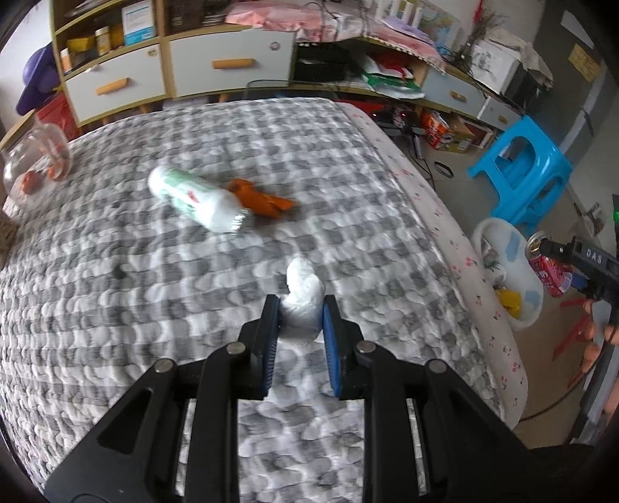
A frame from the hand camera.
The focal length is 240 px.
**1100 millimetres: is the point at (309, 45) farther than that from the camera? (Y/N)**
N

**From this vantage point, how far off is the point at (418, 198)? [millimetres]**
Approx. 277 millimetres

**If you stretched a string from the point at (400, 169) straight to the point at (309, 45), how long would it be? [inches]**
Approx. 22.5 inches

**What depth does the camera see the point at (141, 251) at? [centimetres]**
Approx. 18.6 centimetres

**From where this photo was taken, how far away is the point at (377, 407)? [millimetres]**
Approx. 48 millimetres

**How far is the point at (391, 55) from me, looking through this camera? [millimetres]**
Approx. 688 millimetres

